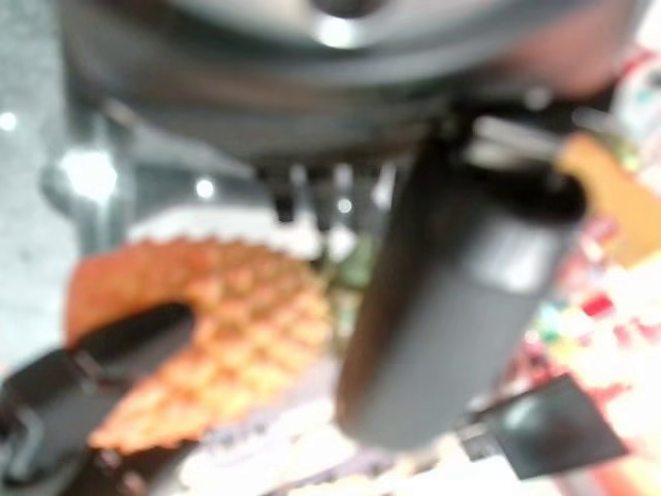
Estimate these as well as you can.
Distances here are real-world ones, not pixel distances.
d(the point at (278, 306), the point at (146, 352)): 59 millimetres
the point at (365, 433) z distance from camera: 97 millimetres
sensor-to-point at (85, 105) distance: 166 millimetres
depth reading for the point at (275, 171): 116 millimetres
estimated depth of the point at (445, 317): 61 millimetres
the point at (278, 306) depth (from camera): 157 millimetres
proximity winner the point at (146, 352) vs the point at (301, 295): the point at (146, 352)
